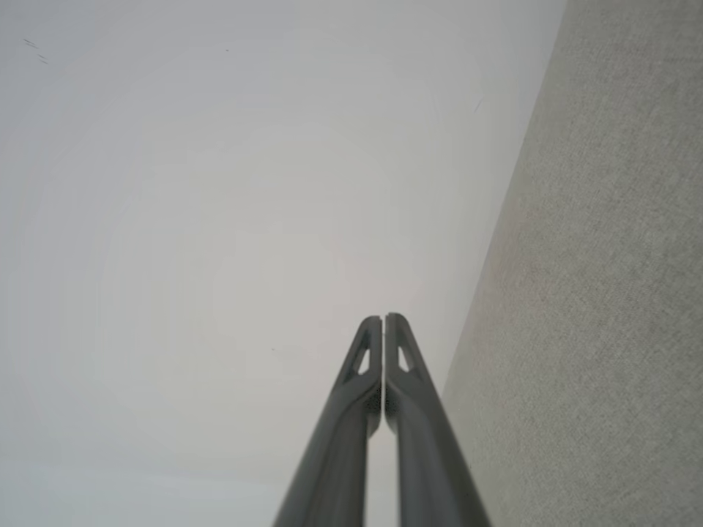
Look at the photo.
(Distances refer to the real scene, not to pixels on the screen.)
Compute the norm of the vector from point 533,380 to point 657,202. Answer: Approximately 155 mm.
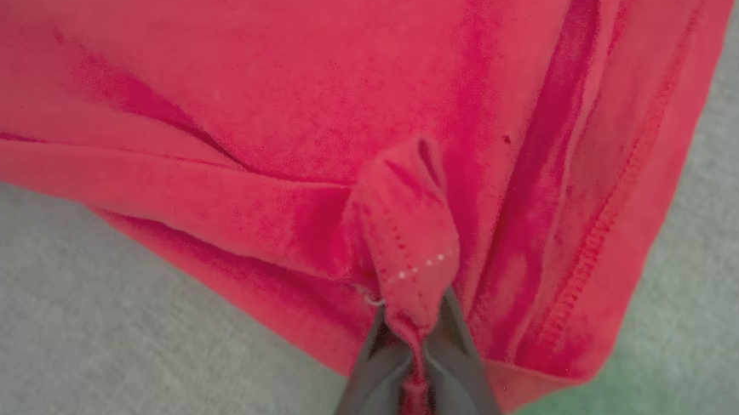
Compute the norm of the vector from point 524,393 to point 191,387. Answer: Approximately 89 mm.
